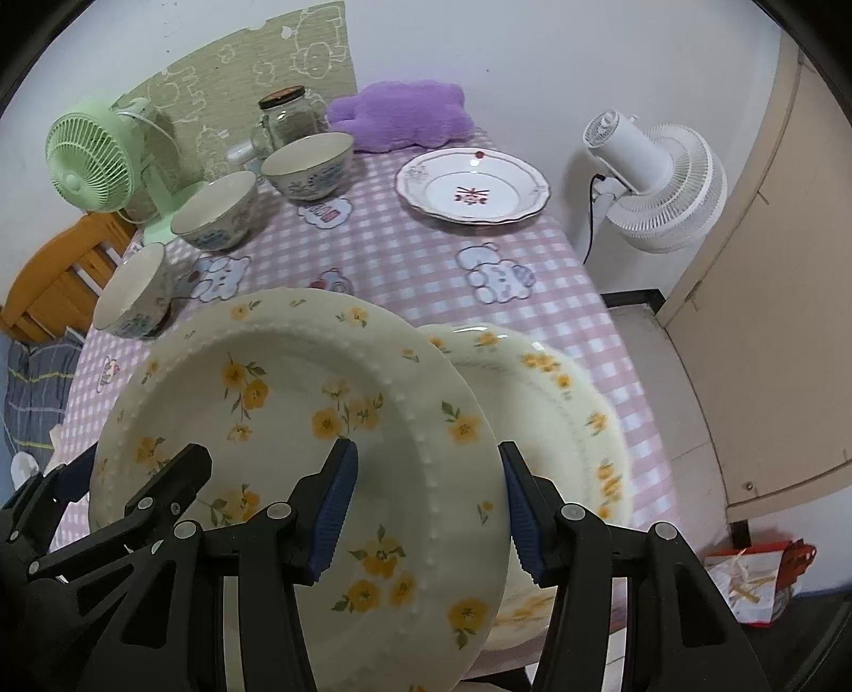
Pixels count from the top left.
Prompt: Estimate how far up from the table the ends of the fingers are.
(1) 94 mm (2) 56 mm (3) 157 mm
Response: 1

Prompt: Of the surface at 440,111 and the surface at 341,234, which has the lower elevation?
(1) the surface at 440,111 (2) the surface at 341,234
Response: 2

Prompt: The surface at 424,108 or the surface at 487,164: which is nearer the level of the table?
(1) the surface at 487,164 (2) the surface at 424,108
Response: 1

